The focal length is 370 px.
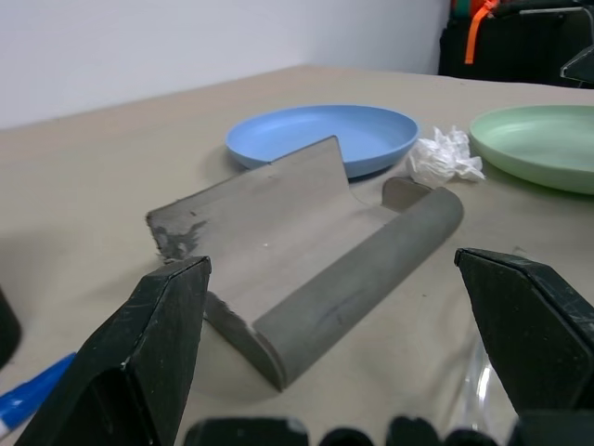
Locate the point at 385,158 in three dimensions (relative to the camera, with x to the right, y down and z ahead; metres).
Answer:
(0.073, -0.055, 0.304)

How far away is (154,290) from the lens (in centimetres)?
7.4

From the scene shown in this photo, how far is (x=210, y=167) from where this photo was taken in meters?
0.36

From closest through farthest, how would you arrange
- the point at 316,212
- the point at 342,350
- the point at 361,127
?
the point at 342,350 < the point at 316,212 < the point at 361,127

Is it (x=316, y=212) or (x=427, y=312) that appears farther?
(x=316, y=212)

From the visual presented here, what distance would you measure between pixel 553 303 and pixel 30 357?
0.21 metres

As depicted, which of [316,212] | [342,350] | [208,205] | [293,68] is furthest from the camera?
[293,68]

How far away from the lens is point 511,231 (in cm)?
23.1

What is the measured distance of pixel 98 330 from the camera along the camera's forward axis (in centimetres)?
6.5

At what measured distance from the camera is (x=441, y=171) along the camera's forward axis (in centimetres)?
27.1

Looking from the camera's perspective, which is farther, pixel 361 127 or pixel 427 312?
pixel 361 127

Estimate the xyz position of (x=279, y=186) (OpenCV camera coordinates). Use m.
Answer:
(-0.012, -0.025, 0.234)

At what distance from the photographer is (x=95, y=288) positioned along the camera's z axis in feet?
0.71

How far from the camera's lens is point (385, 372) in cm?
15.2

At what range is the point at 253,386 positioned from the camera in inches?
6.02

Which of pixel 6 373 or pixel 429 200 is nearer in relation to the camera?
pixel 6 373

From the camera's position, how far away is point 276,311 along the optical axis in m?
0.15

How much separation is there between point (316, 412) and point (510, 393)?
0.08m

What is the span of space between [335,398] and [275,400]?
0.02 m

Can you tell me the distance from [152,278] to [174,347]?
0.02 metres

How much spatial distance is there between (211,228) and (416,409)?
0.13 metres

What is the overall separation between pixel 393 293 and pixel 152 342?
0.15m

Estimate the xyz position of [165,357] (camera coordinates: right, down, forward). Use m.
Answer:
(-0.025, 0.025, 0.069)
